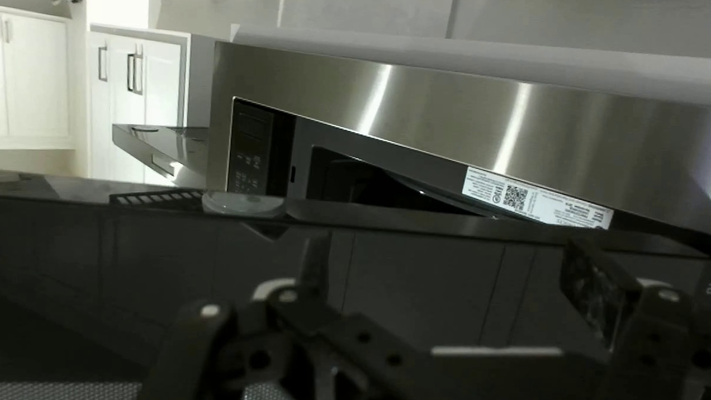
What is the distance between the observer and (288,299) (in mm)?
113

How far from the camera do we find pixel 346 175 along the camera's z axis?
551mm

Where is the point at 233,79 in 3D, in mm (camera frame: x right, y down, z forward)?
(-179, -177, 644)

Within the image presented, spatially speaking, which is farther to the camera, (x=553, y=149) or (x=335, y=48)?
(x=335, y=48)

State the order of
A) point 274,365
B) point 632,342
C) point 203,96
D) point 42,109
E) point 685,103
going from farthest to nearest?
1. point 42,109
2. point 203,96
3. point 685,103
4. point 274,365
5. point 632,342

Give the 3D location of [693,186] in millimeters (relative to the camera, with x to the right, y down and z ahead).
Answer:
(235, -10, 299)

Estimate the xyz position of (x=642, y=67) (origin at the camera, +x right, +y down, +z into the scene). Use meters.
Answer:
(0.217, -0.100, 0.327)

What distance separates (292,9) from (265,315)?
159.1 centimetres

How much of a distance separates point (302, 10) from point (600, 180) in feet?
4.500

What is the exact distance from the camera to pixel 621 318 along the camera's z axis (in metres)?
0.124

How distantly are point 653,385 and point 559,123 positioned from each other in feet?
1.019

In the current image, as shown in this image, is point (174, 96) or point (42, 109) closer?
point (174, 96)

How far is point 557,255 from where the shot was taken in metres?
0.200

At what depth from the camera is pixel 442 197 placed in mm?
437

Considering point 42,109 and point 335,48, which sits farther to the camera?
point 42,109

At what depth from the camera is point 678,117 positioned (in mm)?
300

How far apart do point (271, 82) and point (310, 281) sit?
50.1cm

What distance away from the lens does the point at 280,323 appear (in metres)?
0.109

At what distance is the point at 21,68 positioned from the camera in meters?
3.259

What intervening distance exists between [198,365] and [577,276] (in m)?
0.122

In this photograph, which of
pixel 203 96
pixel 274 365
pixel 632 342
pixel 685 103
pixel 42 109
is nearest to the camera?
pixel 632 342

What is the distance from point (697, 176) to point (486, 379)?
301 mm

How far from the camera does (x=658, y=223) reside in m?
0.314
